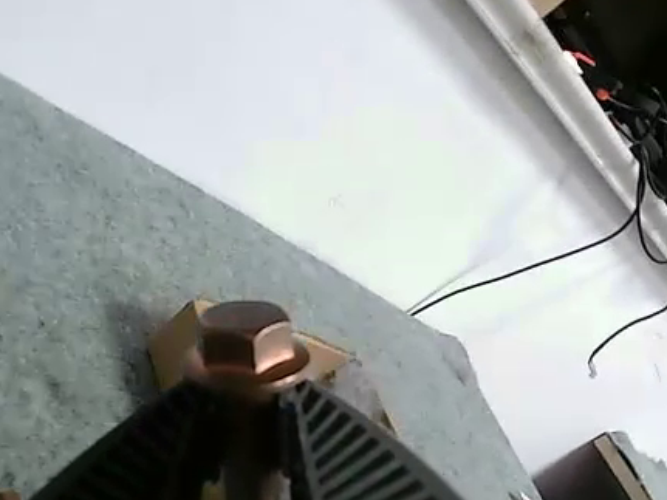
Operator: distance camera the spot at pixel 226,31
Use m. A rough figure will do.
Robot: 0.46 metres.
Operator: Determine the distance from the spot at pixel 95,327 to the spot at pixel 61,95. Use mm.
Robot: 193 millimetres.
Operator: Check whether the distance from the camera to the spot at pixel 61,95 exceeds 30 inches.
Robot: No.
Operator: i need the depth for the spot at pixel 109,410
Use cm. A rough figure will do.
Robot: 30 centimetres.
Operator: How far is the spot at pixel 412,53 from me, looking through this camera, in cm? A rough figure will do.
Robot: 52 centimetres.
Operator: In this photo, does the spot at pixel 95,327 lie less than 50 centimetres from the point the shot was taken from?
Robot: Yes.
